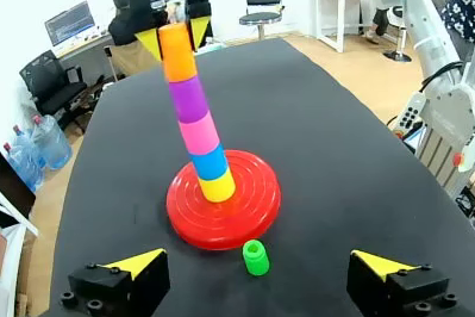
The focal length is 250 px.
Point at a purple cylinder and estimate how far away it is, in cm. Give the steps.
Position in the image: (188, 97)
Edge pixels: (174, 104), (204, 95)
Apparent size = sqrt((204 - 174)^2 + (104 - 95)^2) = 31 px
Actual size: about 3.3 cm
Distance from the camera = focal length * actual size / apparent size = 250 * 3.3 / 31 = 26.6 cm
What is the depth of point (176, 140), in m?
0.499
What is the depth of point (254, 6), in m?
2.153
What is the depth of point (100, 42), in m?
1.947
